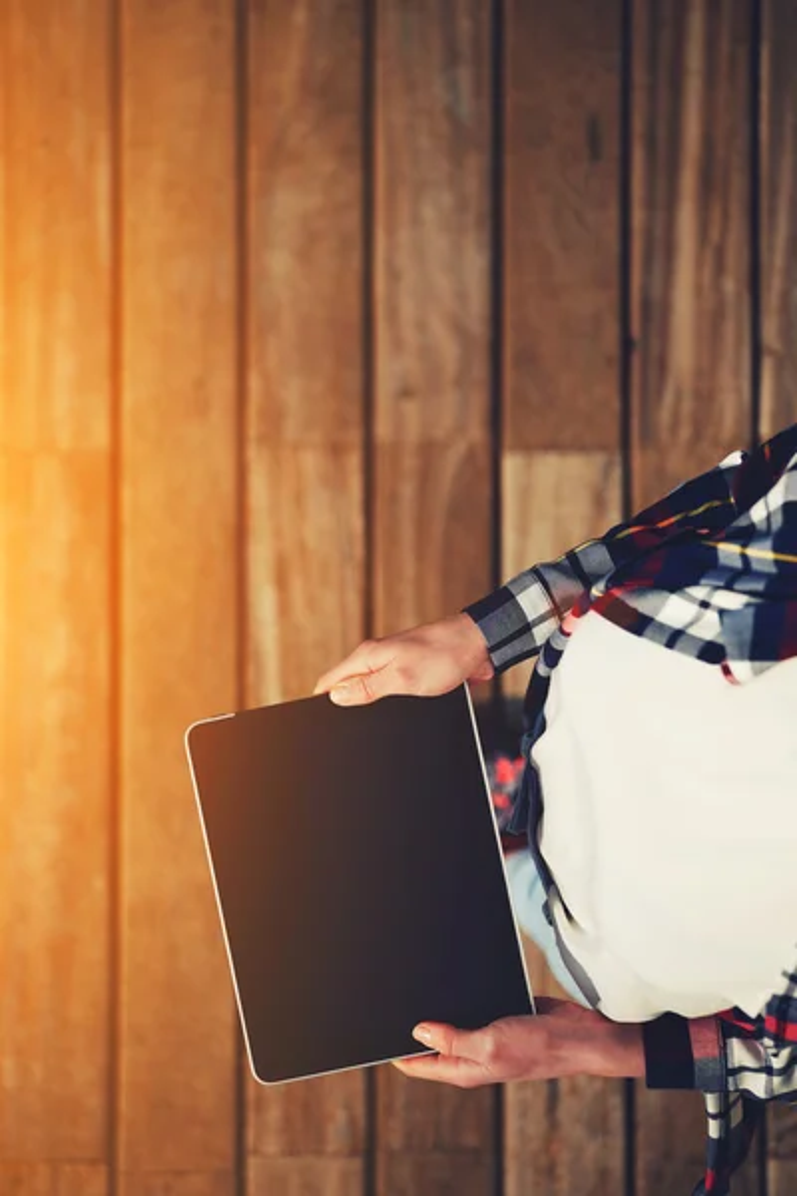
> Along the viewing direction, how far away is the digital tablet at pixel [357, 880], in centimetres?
109.1 centimetres
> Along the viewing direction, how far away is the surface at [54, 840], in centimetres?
132.3 centimetres
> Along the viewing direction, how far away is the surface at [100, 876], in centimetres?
132.4 centimetres
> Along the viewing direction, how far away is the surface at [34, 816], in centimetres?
132.0 centimetres
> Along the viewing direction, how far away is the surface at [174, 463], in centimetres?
131.5 centimetres
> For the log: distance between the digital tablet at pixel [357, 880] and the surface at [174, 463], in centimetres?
39.1 centimetres
